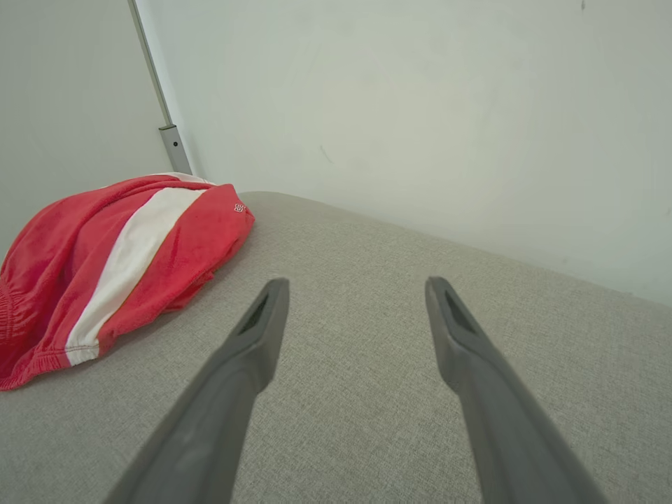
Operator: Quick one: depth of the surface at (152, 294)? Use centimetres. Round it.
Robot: About 29 centimetres.
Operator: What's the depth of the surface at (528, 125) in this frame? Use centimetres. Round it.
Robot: Somewhere near 41 centimetres.
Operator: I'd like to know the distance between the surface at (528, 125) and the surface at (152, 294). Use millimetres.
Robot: Best guess: 455 millimetres.
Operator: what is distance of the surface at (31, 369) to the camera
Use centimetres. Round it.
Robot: Its depth is about 27 centimetres.
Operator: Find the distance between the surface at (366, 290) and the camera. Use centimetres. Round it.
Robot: It's 31 centimetres away.
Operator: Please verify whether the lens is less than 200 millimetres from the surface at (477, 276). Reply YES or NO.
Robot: NO
